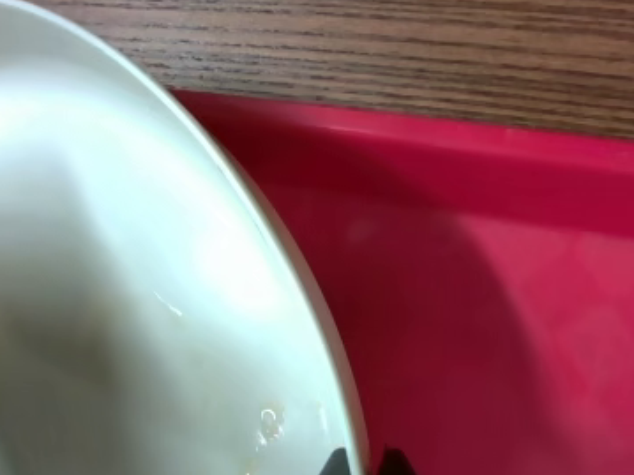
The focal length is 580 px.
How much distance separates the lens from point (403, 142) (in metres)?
0.105

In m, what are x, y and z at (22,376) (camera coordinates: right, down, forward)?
(-0.068, 0.032, 0.137)

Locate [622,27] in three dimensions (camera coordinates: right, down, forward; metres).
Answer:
(0.058, -0.040, 0.106)

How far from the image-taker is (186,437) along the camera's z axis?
11.8 centimetres

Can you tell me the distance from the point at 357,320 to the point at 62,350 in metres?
0.067

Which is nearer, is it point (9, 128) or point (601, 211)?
point (601, 211)

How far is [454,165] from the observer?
104 mm

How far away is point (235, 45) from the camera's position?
134mm

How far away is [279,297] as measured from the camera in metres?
0.102

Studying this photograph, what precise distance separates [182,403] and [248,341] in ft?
0.074

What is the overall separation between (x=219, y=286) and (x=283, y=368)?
0.76 inches

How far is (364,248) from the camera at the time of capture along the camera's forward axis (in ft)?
0.396

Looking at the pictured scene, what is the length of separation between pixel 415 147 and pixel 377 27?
0.034 m

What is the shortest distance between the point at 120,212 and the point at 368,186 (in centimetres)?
5.0

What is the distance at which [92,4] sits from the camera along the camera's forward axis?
148mm

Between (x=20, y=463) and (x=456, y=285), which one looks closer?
(x=456, y=285)

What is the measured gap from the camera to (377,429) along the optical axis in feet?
0.392

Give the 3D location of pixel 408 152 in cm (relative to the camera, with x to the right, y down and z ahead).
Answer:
(1.7, -1.6, 10.6)

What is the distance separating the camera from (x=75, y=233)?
0.126 meters

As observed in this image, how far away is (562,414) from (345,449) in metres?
0.048
